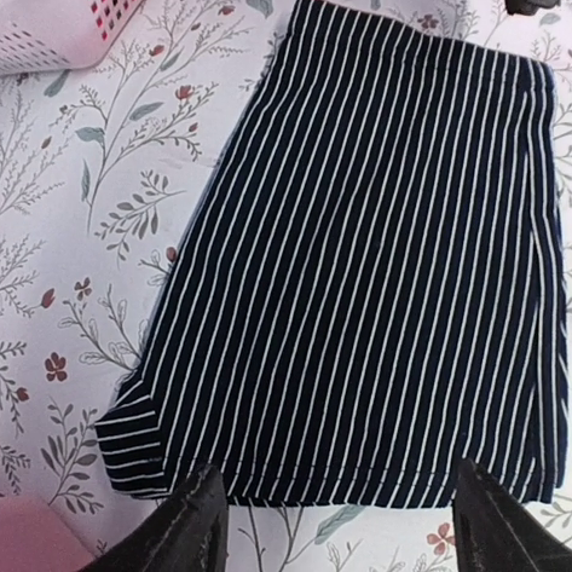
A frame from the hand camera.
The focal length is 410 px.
Right now, the basket at pixel (56, 18) is 26.9cm from the gripper tips.
The forward distance from the fingertips along the approach axis to the waistband at pixel (386, 36) is 18.7cm.
In end-effector coordinates, the vertical delta from the gripper's pointing axis to the waistband at pixel (386, 36) is 12.2cm up.
To be in line with the waistband at pixel (386, 36), the fingertips should slide 2.6cm to the right.
